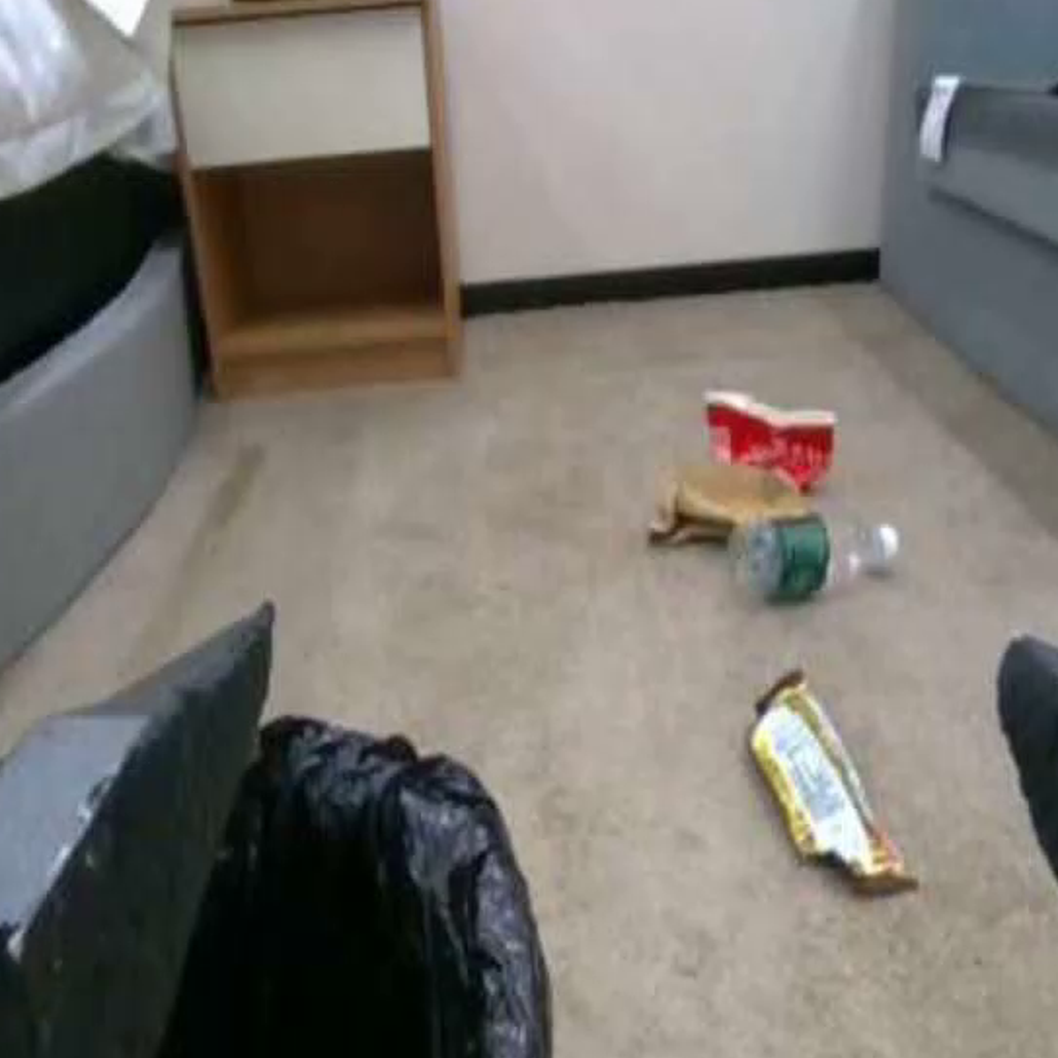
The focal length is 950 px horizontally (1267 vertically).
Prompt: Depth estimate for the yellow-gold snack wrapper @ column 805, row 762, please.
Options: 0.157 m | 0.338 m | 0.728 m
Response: 0.728 m

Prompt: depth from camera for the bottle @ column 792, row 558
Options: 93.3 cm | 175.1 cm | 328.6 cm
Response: 93.3 cm

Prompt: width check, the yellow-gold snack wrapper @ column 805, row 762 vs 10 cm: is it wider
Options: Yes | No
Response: No

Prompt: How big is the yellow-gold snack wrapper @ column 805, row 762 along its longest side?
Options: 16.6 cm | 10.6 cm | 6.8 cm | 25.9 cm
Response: 16.6 cm

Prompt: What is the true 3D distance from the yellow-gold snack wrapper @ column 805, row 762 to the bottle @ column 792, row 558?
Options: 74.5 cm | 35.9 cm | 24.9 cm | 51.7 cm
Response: 24.9 cm

